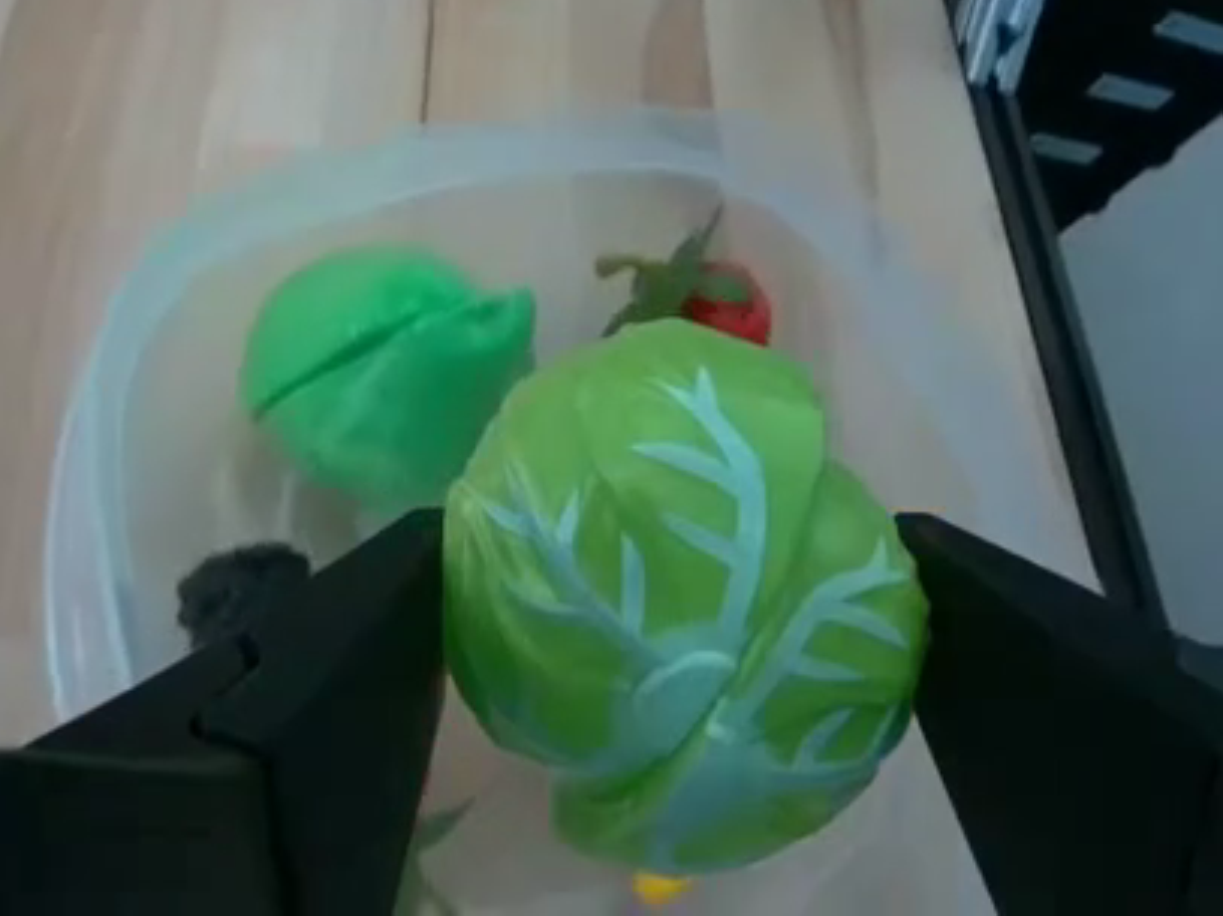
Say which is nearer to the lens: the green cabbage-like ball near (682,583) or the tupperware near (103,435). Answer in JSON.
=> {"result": "green cabbage-like ball"}
